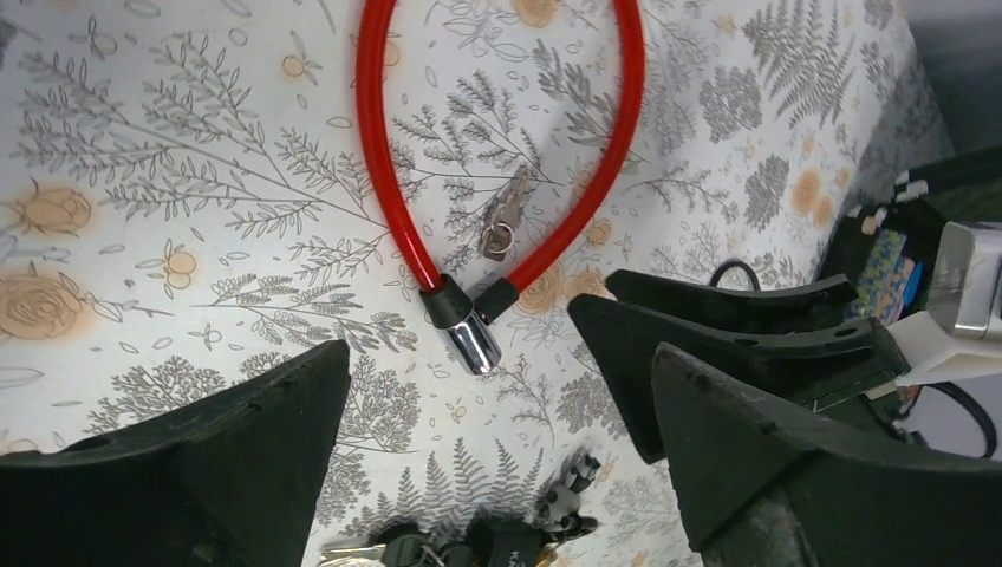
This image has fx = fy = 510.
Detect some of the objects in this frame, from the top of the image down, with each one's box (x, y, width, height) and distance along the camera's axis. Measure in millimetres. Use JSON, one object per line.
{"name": "red cable bike lock", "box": [356, 0, 289, 374], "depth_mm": 271}
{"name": "bunch of keys", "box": [480, 164, 51, 98], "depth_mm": 291}

